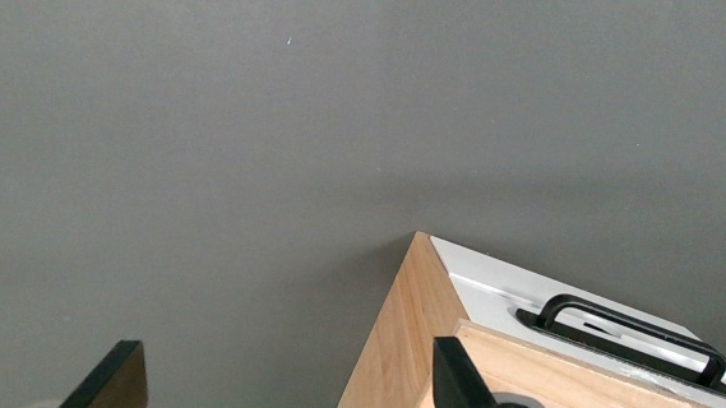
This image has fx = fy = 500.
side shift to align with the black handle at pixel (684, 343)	right: 12.9 inches
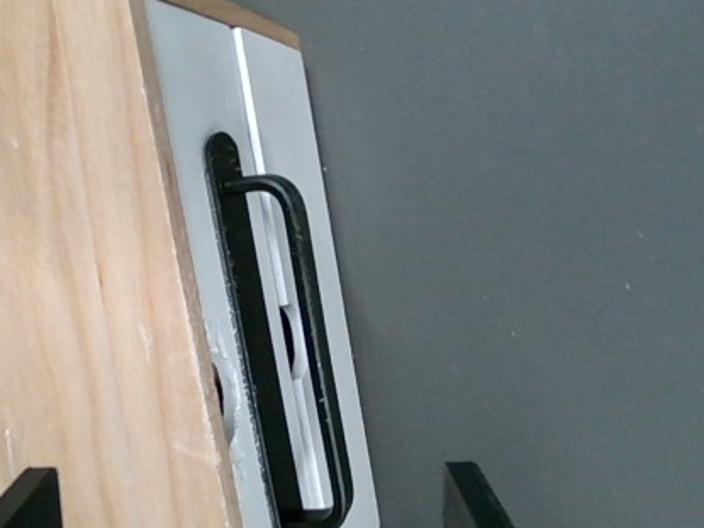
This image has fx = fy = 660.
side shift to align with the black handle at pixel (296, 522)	right: 0.4 inches
